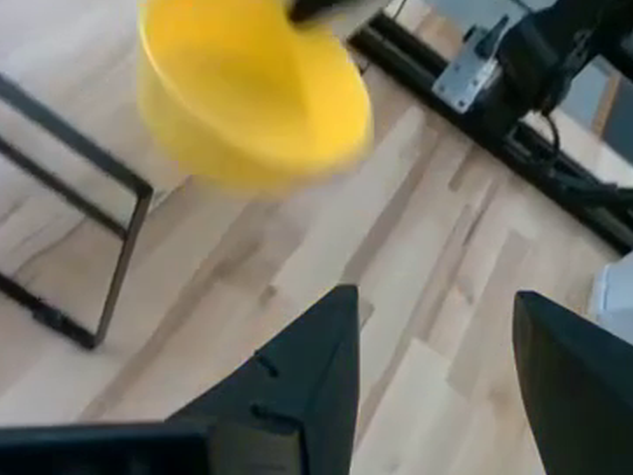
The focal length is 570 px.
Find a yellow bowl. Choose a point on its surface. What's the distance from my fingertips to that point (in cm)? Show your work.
Where the fingertips would meet: at (445, 313), depth ≈ 11.0 cm
Yellow bowl: at (254, 96), depth ≈ 31.0 cm
Forward = object depth - fingertip depth = 31.0 - 11.0 = 20.0 cm
Right of the fingertips ≈ -8.6 cm
Down from the fingertips ≈ -8.4 cm
Distance = √(forward² + right² + down²) = √(20.0² + (-8.6)² + (-8.4)²) = 23.3 cm
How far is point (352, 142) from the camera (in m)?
0.292
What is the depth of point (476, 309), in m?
0.564
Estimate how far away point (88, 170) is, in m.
0.300
